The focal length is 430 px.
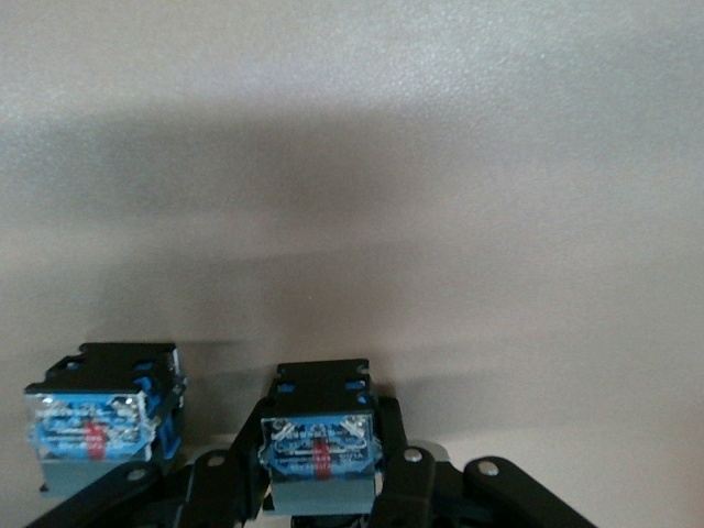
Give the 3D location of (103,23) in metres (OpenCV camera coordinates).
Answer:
(-0.069, -0.066, 0.115)

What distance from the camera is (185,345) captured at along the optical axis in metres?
0.150

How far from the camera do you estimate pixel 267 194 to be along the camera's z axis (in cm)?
13.2

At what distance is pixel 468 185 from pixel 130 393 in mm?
120

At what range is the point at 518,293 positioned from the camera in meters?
0.144

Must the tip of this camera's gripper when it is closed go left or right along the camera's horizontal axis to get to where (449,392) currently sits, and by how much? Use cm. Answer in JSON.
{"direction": "right", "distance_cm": 4.6}

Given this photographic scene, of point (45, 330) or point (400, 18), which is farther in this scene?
point (45, 330)

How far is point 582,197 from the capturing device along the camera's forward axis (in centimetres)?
13.3

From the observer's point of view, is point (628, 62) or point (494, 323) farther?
point (494, 323)

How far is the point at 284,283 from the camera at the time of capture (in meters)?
0.142

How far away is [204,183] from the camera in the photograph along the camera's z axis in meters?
0.130

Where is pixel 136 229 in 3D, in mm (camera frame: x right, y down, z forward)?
(-69, -12, 135)

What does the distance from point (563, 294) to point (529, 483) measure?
0.067m

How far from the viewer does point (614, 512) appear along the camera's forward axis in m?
0.177

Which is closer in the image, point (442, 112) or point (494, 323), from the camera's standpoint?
point (442, 112)

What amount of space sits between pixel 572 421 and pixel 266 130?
15.2cm

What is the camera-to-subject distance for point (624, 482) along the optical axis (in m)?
0.172

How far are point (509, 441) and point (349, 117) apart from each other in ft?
0.439

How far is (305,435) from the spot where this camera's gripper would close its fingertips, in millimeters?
37

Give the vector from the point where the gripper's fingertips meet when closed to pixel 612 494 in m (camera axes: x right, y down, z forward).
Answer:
(0.117, 0.035, 0.010)

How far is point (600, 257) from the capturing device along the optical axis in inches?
5.51

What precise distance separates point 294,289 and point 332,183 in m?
0.038

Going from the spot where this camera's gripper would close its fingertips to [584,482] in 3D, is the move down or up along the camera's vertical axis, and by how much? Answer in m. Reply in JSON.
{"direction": "down", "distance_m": 0.028}

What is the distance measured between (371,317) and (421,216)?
1.52 inches

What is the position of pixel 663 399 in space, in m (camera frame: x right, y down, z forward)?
(0.116, 0.051, 0.159)
